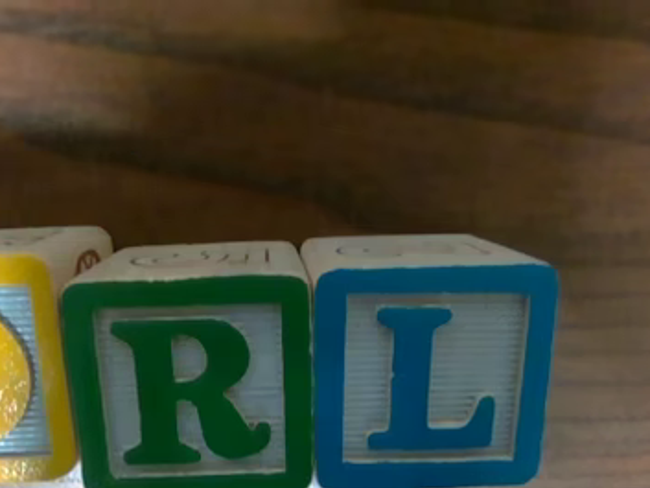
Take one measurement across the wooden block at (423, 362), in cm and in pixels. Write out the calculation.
Real size ~ 2.9 cm
Opposite edges: (315, 362), (549, 362)
Size in the image = 549 - 315 = 234 px
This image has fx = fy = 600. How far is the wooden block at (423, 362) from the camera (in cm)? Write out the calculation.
Depth = focal length * real size / size in the image = 600 * 2.9 / 234 = 7.4 cm
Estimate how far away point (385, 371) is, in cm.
7.4
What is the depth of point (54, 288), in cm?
7.1
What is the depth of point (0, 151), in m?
0.10
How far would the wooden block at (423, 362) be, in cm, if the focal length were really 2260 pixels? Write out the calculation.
Depth = focal length * real size / size in the image = 2260 * 2.9 / 234 = 28.0 cm
